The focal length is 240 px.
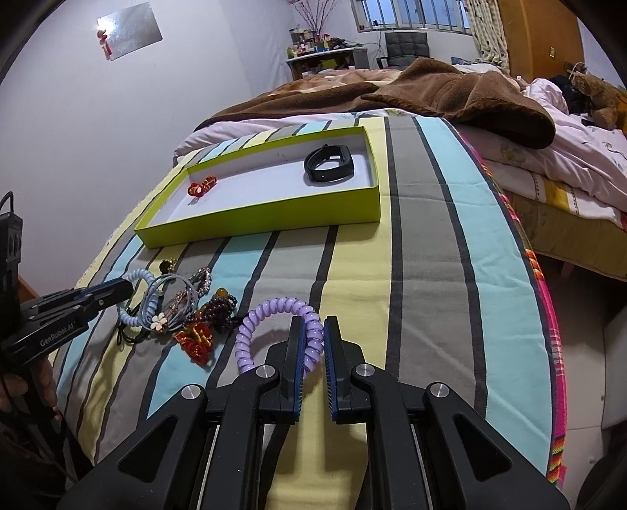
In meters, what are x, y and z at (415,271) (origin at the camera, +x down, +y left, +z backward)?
(0.005, -0.070, -0.152)

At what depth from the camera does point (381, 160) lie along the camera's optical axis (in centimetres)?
25.9

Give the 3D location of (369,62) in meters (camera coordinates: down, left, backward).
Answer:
(-1.973, -0.567, -1.712)

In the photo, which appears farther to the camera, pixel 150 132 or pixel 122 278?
pixel 150 132

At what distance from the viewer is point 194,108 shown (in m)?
1.231

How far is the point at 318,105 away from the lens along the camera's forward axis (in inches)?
26.09

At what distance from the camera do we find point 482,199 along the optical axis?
17.3cm

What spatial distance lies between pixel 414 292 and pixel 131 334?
0.794ft

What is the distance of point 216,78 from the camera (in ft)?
4.163

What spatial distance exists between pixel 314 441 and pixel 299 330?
0.199 feet

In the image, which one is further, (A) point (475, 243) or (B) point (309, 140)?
(B) point (309, 140)

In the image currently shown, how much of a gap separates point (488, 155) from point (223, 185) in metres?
0.541

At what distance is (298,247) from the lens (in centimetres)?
19.4

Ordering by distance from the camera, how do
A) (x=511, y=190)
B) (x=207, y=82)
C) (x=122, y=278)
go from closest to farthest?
(x=122, y=278)
(x=511, y=190)
(x=207, y=82)

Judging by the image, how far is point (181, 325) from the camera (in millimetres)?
161

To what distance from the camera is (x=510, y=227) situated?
0.475 feet

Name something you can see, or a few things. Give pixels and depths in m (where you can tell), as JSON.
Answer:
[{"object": "red knot ornament", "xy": [196, 339], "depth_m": 0.142}, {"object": "flower charm", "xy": [161, 320], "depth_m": 0.161}, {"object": "lime-green shallow box", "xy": [274, 220], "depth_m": 0.203}, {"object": "light-blue coil hair tie", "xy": [137, 302]}, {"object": "black wristband", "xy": [329, 165]}, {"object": "purple coil hair tie", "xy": [274, 310]}]

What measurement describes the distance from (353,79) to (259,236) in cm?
114.3
